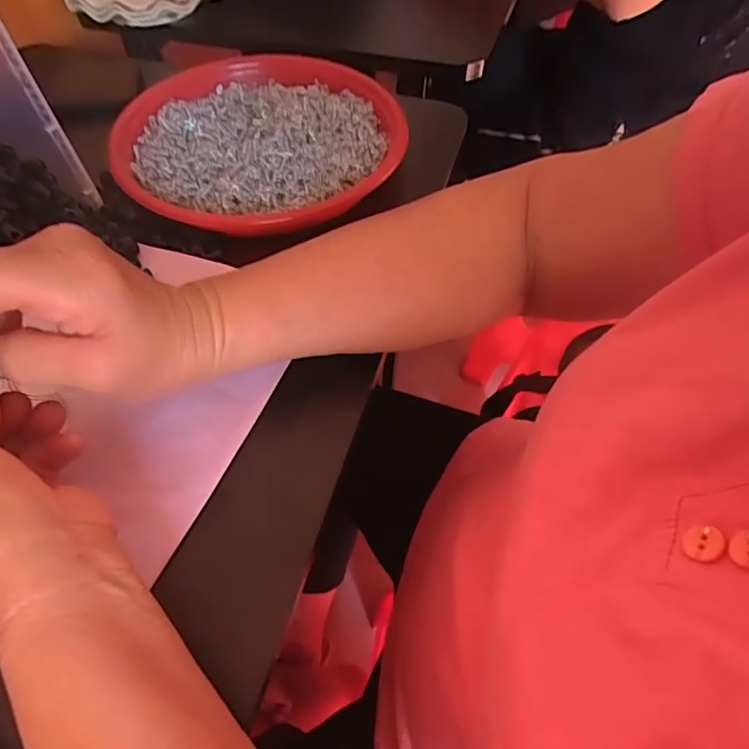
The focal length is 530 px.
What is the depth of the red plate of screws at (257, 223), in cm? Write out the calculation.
Edges: (108, 146), (408, 146)
Physical size: about 25.1 cm
Apparent size = 408 - 108 = 300 px
Depth = focal length * physical size / apparent size = 530 * 25.1 / 300 = 44.3 cm
